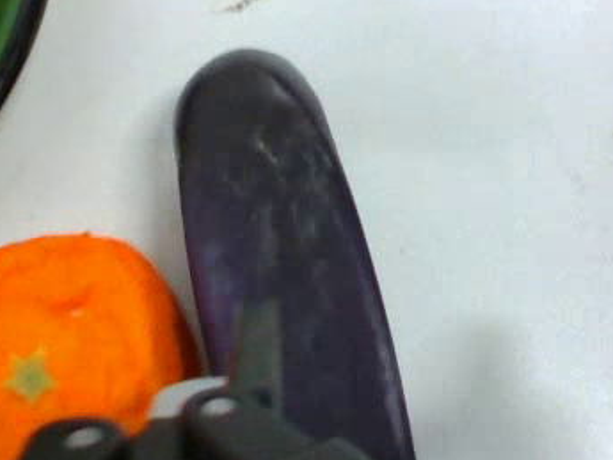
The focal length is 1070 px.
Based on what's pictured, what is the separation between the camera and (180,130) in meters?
0.238

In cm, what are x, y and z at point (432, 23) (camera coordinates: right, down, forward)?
(3.4, -5.6, 28.8)

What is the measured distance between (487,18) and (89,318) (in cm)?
14.4

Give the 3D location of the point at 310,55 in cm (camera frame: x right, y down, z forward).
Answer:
(0.1, -4.6, 28.3)

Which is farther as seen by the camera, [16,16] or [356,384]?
[16,16]

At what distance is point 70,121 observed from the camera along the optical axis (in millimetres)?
273

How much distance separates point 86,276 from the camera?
0.208 metres

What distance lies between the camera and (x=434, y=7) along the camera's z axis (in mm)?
289

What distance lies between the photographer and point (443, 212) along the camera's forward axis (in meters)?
0.273

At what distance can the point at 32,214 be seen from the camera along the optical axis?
0.264 m

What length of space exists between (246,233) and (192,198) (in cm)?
1.5

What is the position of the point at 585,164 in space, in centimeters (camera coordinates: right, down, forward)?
(7.2, -1.7, 28.0)

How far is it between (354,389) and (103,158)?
9.7 centimetres

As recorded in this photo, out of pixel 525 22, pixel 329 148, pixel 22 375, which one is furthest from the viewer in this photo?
pixel 525 22

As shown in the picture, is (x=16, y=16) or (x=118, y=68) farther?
(x=118, y=68)

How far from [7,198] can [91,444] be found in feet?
0.474

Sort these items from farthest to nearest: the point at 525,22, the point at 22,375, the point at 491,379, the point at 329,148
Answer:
the point at 525,22
the point at 491,379
the point at 329,148
the point at 22,375

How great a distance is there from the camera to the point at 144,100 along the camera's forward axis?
27.6 centimetres

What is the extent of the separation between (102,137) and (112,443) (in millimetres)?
150

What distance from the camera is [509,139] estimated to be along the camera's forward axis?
28.0cm

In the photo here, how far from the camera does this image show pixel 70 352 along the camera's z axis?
203 mm

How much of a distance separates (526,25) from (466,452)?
11.5 centimetres

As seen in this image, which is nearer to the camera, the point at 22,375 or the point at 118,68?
the point at 22,375
